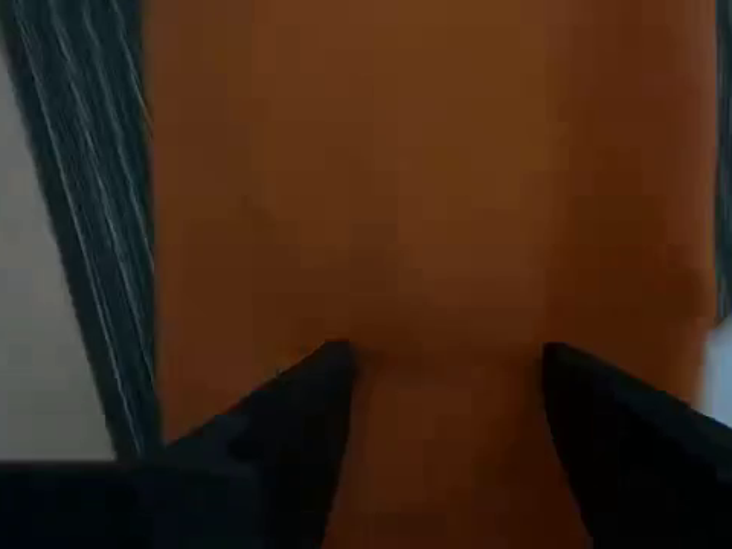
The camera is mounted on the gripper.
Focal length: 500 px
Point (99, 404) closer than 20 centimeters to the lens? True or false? true
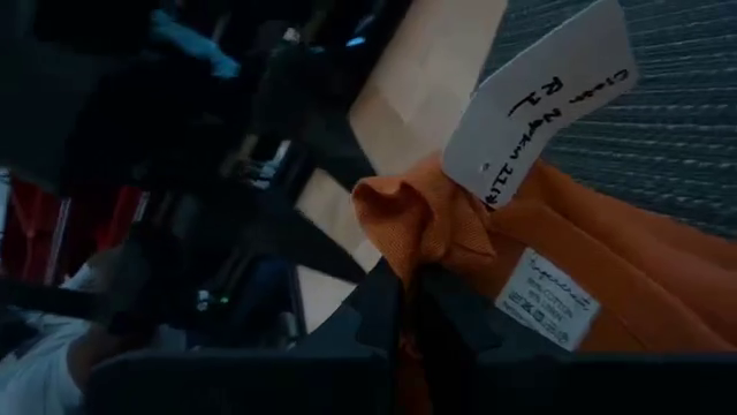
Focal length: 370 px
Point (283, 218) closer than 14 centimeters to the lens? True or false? false
